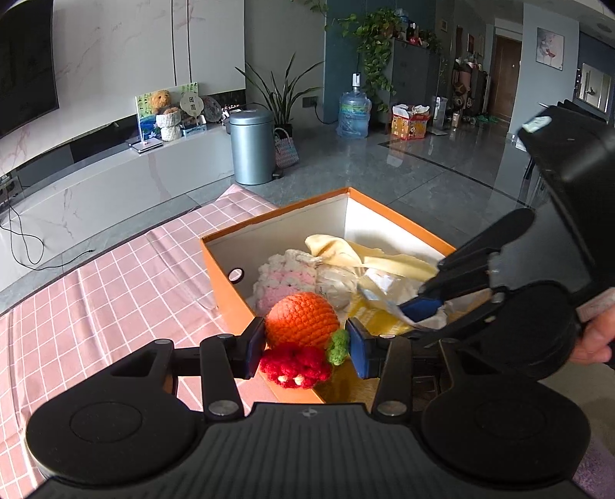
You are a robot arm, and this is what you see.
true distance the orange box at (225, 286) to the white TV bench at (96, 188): 1.312m
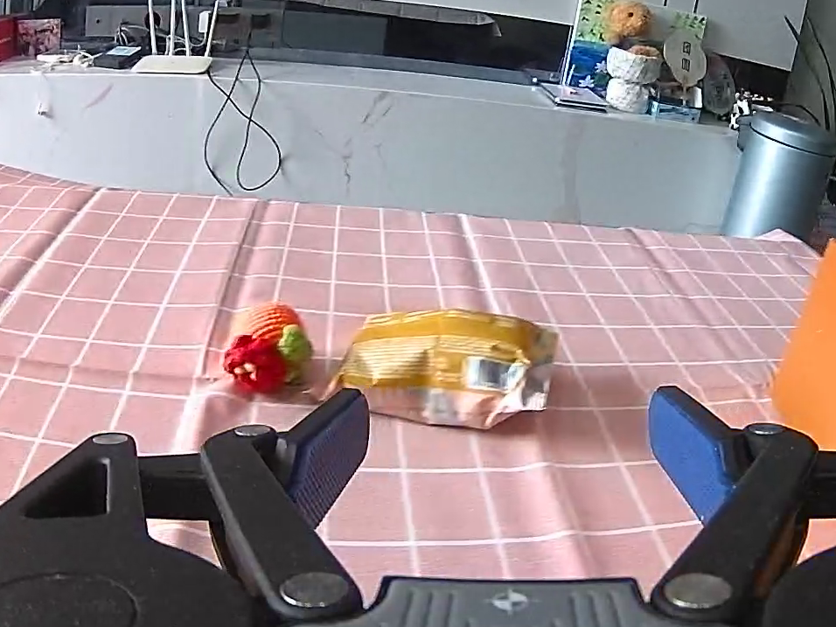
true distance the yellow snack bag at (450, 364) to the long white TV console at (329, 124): 1.250m
